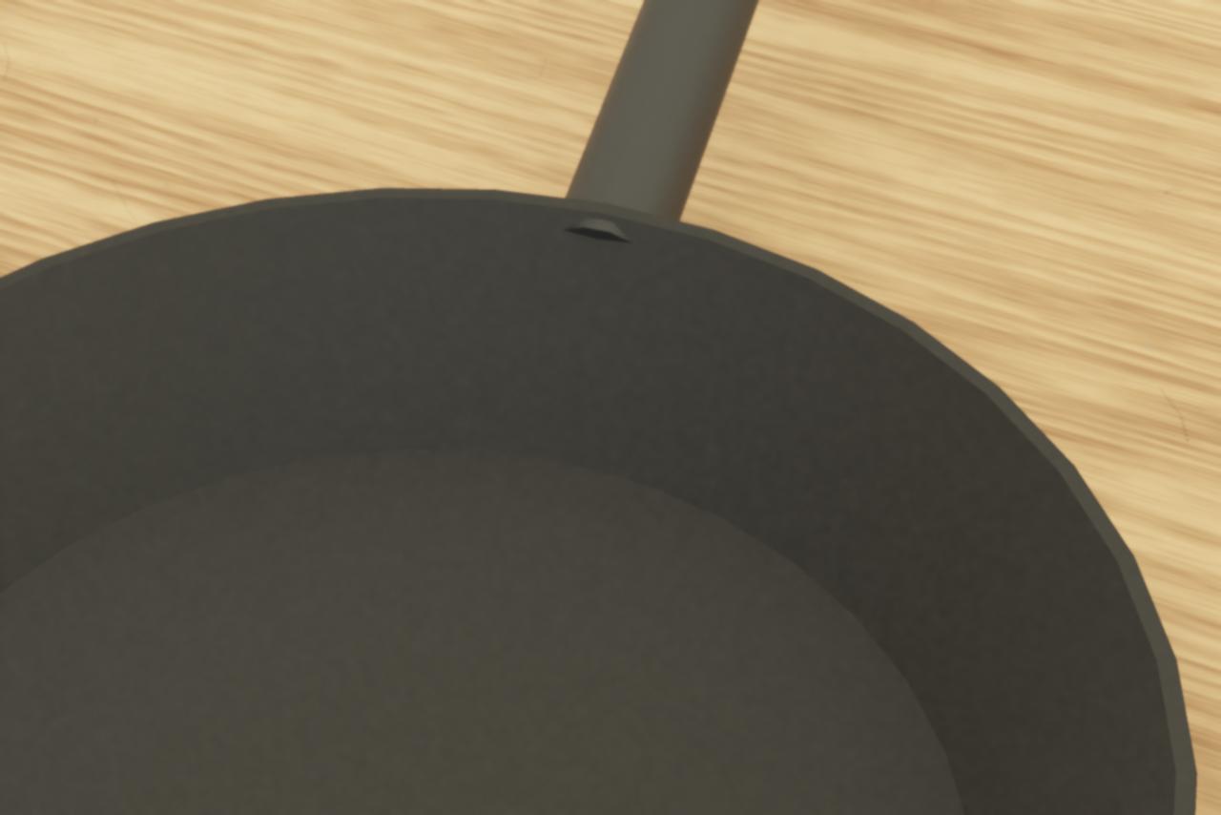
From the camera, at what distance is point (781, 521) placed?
421 millimetres

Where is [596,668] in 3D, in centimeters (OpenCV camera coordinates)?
(-0.2, 4.5, 40.3)

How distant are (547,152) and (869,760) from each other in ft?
0.583

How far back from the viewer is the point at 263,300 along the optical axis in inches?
16.99

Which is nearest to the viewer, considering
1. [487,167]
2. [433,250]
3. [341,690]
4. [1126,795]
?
[1126,795]

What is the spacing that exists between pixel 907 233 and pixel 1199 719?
0.134 m

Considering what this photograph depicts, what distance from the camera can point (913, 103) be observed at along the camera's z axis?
0.524 m

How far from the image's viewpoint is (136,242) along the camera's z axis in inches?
16.65

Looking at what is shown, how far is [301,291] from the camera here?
43.3 centimetres

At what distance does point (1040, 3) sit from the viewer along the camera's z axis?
21.70 inches

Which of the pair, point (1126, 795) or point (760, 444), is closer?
point (1126, 795)

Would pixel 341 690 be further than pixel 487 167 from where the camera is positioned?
No

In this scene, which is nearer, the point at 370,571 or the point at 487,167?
the point at 370,571

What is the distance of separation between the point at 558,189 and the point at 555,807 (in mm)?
165

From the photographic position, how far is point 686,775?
1.268ft

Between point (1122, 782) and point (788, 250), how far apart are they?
171 millimetres

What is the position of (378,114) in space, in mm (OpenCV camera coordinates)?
(-52, -65, 523)

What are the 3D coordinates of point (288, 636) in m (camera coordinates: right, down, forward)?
(-0.056, 0.040, 0.409)

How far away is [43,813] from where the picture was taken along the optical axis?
1.254 feet

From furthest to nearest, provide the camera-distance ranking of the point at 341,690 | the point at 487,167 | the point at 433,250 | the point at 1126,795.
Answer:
the point at 487,167 > the point at 433,250 > the point at 341,690 > the point at 1126,795

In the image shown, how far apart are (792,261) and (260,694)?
0.390 feet

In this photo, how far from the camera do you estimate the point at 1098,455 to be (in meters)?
0.444

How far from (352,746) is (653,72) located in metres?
0.142
